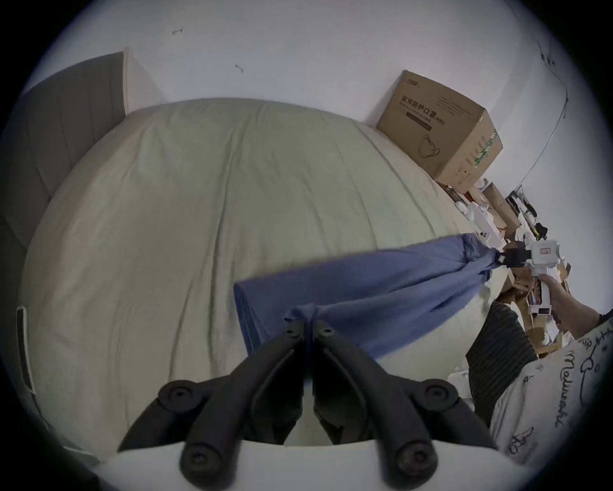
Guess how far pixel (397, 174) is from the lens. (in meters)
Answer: About 0.538 m.
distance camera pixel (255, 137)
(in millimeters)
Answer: About 408 mm.
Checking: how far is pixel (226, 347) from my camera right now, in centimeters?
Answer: About 15.0 cm.
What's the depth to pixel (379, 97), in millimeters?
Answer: About 836 mm.
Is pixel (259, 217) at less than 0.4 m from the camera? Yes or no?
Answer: Yes.
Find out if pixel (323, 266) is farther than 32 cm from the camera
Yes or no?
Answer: No.
